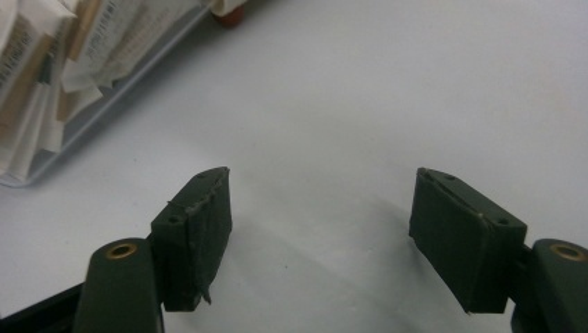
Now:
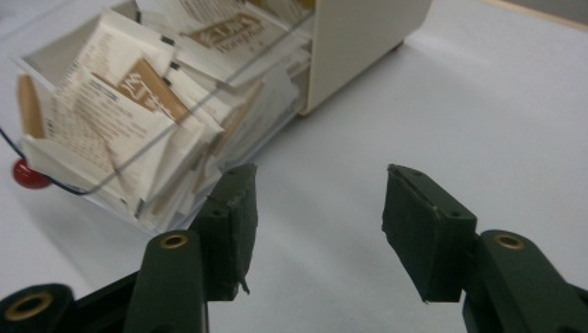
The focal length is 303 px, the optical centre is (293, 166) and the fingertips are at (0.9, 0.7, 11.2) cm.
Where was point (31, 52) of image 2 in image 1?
out of view
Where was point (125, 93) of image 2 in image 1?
out of view
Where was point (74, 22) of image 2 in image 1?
out of view
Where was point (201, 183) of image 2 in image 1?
[72, 107]
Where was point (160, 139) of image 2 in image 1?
out of view
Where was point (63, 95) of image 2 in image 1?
out of view
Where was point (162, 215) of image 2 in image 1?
[13, 153]
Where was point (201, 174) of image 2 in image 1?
[61, 89]
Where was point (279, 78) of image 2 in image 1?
out of view
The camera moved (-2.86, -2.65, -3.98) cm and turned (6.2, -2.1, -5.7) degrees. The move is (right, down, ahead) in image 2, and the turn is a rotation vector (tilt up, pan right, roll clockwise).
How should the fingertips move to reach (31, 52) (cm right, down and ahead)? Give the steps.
Same point in image 1: out of view, so can't triangulate
Depth by eye ~ 15.8 cm
Right of the camera = (x - centre x) * depth / focal length = (31 - 293) * 15.8 / 303 = -13.7 cm
Down from the camera = (y - centre y) * depth / focal length = (52 - 166) * 15.8 / 303 = -5.9 cm
From the fingertips = (right, down, depth) - fingertips = (-13.7, -5.9, 15.8) - (0.9, 0.7, 11.2) = (-14.6, -6.6, 4.6) cm
Between the fingers? no
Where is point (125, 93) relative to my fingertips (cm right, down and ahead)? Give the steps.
Same point in image 1: out of view, so can't triangulate
Depth by eye ~ 13.8 cm
Right of the camera = (x - centre x) * depth / focal length = (125 - 293) * 13.8 / 303 = -7.7 cm
Down from the camera = (y - centre y) * depth / focal length = (93 - 166) * 13.8 / 303 = -3.3 cm
From the fingertips = (right, down, depth) - fingertips = (-7.7, -3.3, 13.8) - (0.9, 0.7, 11.2) = (-8.6, -4.0, 2.6) cm
Between the fingers? no
